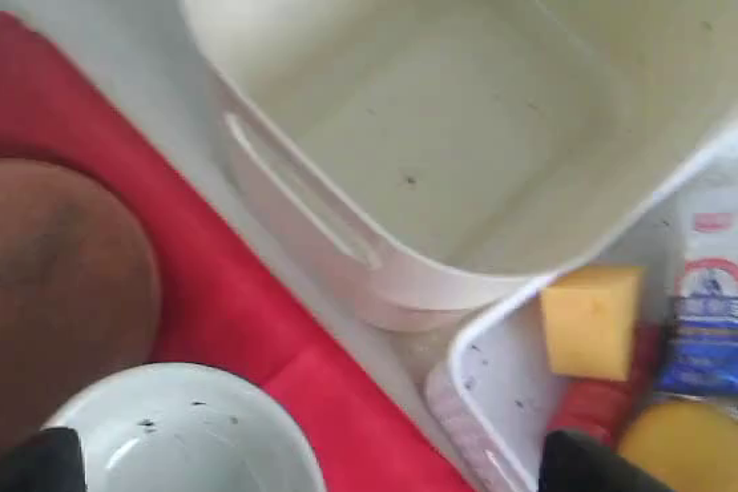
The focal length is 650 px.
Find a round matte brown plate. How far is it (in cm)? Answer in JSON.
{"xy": [24, 279], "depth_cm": 32.9}
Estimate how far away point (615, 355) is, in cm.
30.7
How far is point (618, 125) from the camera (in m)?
0.382
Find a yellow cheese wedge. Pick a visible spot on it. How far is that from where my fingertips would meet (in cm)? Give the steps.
Where the fingertips would meet: at (318, 477), depth ≈ 12.0 cm
Yellow cheese wedge: at (592, 305), depth ≈ 29.8 cm
Forward = object depth - fingertip depth = 29.8 - 12.0 = 17.8 cm
Right of the fingertips ≈ 12.6 cm
Down from the fingertips ≈ -2.8 cm
Total distance = sqrt(forward^2 + right^2 + down^2) = sqrt(17.8^2 + 12.6^2 + (-2.8)^2) = 22.0 cm
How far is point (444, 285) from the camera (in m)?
0.224
